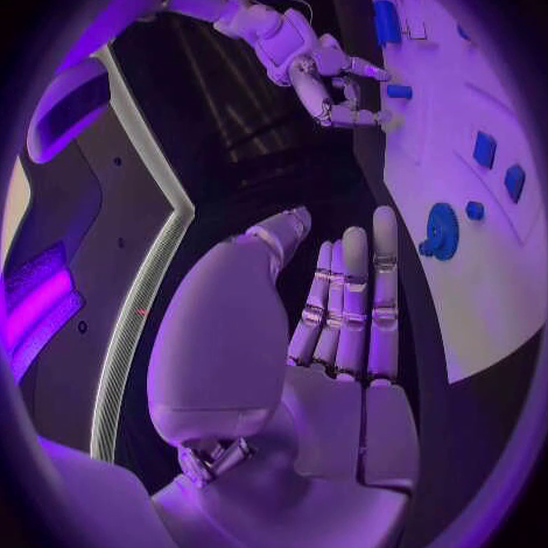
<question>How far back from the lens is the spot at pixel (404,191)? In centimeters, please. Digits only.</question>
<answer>23.0</answer>
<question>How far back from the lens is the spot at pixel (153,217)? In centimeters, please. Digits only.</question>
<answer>113.3</answer>
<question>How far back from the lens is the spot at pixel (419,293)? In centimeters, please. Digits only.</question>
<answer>22.4</answer>
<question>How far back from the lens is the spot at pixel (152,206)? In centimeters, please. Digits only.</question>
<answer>113.2</answer>
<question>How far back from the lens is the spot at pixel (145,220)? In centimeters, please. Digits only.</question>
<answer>106.9</answer>
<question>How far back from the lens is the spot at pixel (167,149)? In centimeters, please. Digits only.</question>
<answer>129.3</answer>
